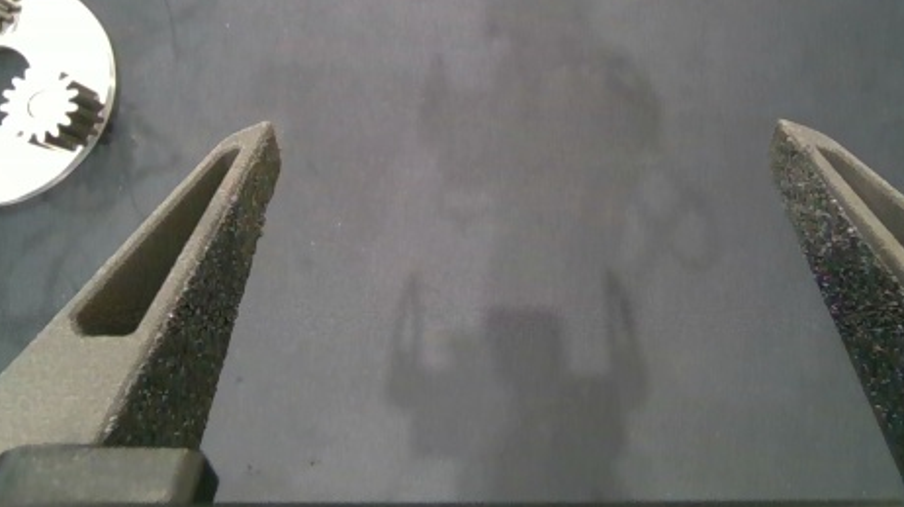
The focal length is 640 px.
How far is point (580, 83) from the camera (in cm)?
36.1
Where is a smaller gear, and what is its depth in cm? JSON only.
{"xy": [53, 108], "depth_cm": 33.4}
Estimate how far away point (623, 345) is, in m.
0.333
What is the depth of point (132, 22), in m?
0.377
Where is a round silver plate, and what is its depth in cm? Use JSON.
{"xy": [0, 169], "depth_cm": 35.3}
